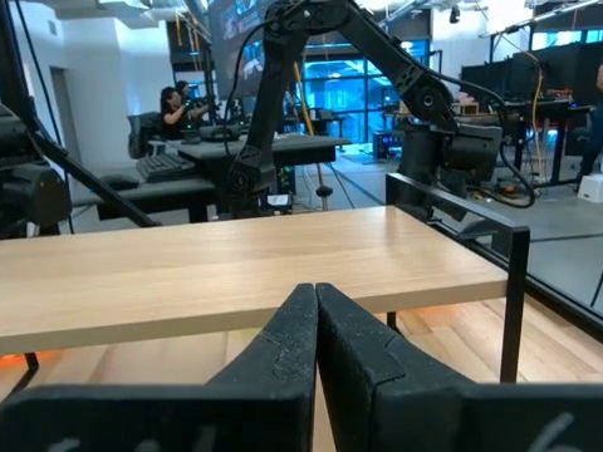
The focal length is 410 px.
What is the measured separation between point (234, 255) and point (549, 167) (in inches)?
182.94

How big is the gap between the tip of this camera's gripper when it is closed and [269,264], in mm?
195

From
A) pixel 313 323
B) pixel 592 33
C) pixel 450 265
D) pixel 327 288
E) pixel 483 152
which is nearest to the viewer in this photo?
pixel 313 323

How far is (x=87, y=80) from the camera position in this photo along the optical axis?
3.95 m

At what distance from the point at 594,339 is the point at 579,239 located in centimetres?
310.1

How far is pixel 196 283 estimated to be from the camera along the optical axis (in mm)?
271

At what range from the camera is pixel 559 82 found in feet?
12.49

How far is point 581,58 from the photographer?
12.105 feet

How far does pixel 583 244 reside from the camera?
2.95m

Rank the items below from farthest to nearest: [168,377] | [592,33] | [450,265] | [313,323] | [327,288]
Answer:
[592,33]
[168,377]
[450,265]
[327,288]
[313,323]

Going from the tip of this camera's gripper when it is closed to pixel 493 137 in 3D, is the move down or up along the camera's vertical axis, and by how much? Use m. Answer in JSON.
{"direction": "up", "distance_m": 0.141}

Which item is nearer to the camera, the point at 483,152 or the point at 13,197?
the point at 13,197

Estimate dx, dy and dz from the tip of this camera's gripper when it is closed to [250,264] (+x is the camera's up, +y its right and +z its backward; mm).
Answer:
(-10, -43, -193)

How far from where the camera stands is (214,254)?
1.083 feet

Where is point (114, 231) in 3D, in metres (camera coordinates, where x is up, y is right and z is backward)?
(-0.006, -0.192, -0.405)

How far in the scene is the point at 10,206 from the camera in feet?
1.42

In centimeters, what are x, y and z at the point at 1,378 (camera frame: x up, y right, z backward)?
(-15.9, -31.1, -39.9)

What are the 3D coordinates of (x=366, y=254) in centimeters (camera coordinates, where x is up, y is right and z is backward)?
(-2.2, 5.0, -31.6)

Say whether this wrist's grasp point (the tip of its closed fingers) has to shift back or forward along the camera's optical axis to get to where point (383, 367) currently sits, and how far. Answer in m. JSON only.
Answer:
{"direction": "back", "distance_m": 0.047}

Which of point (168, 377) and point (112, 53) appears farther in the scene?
point (112, 53)

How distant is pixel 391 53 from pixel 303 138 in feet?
2.35

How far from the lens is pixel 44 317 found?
0.753 ft

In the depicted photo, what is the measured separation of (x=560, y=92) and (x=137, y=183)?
13.413 feet

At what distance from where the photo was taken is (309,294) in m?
0.10

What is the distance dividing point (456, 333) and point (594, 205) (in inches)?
161.46

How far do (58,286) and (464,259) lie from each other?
28.7 cm

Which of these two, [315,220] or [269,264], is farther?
[315,220]
